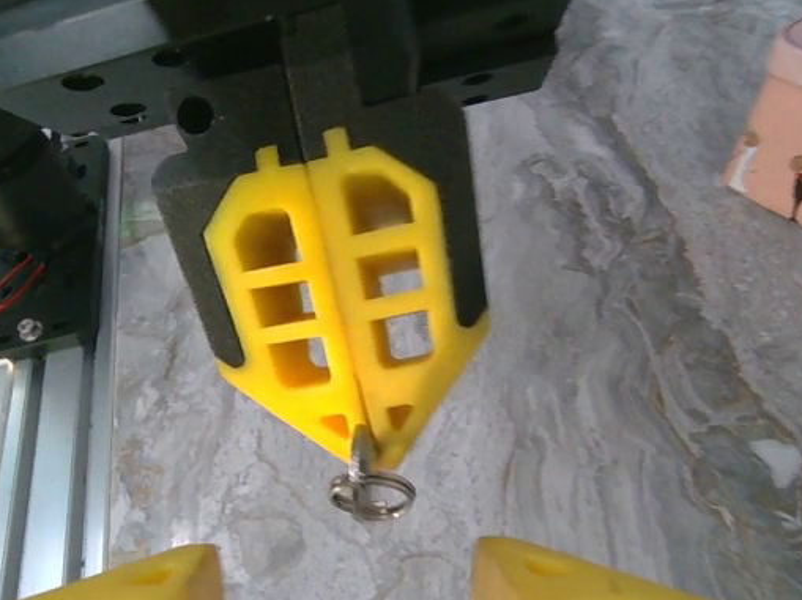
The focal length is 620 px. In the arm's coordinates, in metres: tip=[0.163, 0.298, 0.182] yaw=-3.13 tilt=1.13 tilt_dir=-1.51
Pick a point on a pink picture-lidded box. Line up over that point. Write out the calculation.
Pink picture-lidded box: pixel (787, 164)
Going straight down, the gripper lands: below the image
Offset right in the image ~ 0.220 m
Offset up in the image ~ 0.235 m
Image right, in the arm's axes = (cos(yaw), sin(yaw)) = (cos(-3.13), sin(-3.13)) = (-1.000, -0.012)
Image up, in the arm's axes = (-sin(yaw), cos(yaw)) = (0.012, -1.000)
Move = offset right * image right + offset up * image up = 0.220 * (-1.000, -0.012) + 0.235 * (0.012, -1.000) = (-0.217, -0.238) m
Goal = tip + move = (0.163, 0.298) + (-0.217, -0.238) = (-0.054, 0.060) m
Distance to move = sqrt((-0.217)**2 + (-0.238)**2) = 0.322 m
Lined up already (within 0.02 m)? 0.322 >= 0.02, so no
